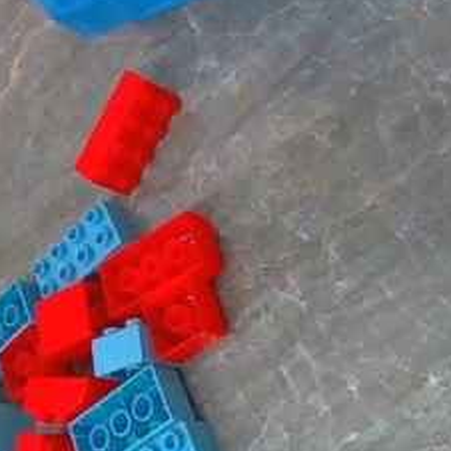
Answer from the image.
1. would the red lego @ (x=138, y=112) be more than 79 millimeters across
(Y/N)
N
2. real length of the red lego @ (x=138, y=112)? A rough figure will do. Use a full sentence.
Measured along its longest side, the red lego @ (x=138, y=112) is about 61 millimeters.
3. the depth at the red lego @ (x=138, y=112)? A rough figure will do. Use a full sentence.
Along the camera's viewing axis, the red lego @ (x=138, y=112) is 426 millimeters out.
